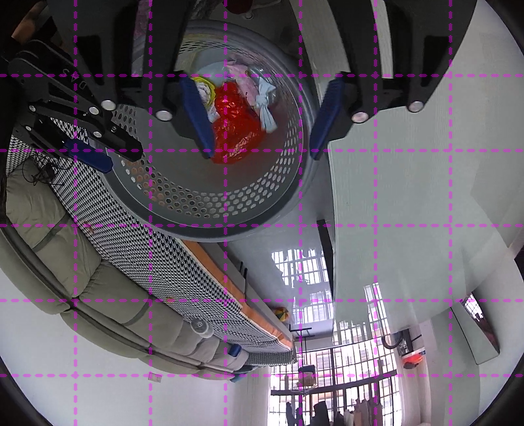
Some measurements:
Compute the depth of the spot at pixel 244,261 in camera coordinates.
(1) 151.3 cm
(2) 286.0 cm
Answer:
1
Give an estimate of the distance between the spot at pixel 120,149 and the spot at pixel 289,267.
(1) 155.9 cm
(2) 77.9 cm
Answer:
1
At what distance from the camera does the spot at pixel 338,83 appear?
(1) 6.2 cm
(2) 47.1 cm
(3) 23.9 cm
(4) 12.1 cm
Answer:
1
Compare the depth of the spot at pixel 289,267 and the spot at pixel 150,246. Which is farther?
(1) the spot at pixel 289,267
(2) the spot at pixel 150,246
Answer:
1
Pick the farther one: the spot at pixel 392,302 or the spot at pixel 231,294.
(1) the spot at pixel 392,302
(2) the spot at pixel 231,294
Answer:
2
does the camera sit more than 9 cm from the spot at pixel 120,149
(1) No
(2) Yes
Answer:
2
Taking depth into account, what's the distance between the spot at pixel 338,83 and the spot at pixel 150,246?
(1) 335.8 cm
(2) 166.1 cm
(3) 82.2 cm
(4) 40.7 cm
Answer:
3
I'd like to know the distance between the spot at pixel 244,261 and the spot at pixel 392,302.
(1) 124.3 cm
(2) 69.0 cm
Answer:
1
